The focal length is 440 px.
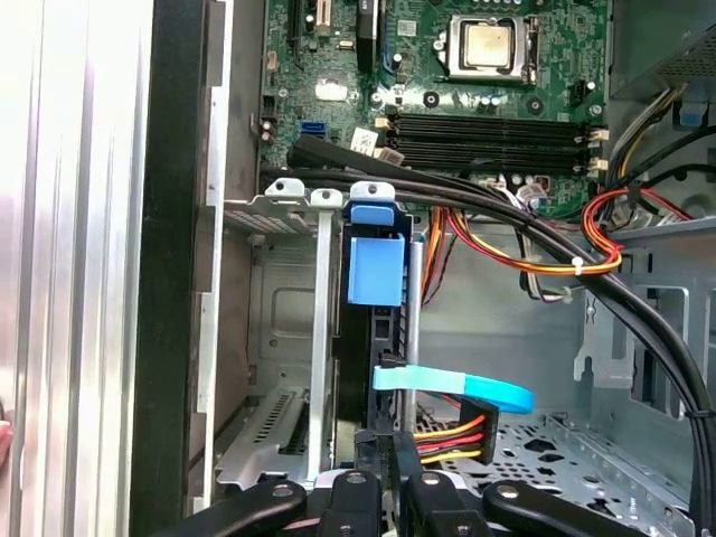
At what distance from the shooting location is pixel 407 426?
183 mm

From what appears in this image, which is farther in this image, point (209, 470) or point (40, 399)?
point (40, 399)

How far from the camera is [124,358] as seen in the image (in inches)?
12.93

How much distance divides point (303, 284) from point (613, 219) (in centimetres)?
22.4

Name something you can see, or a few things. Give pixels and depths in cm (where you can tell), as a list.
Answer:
- disk (386, 348): 17.8 cm
- red-yellow power leads (453, 430)
- drive cage (281, 324): 32.5 cm
- blue data cable (459, 386)
- blue latch (371, 270): 17.2 cm

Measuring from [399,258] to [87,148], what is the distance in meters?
0.28

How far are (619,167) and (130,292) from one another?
0.36 m

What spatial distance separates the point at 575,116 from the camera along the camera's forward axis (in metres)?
0.32

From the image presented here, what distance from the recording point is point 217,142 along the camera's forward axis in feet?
0.53

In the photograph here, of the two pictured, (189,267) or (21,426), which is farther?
(21,426)

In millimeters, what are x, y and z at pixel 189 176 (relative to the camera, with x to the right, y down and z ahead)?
(-59, -34, 155)

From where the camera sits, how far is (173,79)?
0.508ft

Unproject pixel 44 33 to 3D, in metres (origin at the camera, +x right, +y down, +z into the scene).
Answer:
(-0.236, -0.180, 0.328)

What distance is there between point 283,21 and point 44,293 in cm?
26.6

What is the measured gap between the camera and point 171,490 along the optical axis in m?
0.15

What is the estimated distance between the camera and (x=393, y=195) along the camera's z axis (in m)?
0.17

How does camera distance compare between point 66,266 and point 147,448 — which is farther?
point 66,266

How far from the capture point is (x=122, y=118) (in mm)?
329
